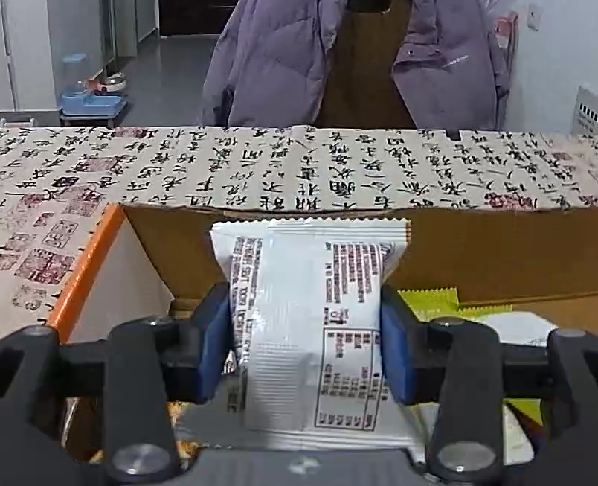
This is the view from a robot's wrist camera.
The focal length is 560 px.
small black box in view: nope
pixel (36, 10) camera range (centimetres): 224.4
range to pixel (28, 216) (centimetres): 40.1
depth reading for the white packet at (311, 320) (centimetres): 13.9
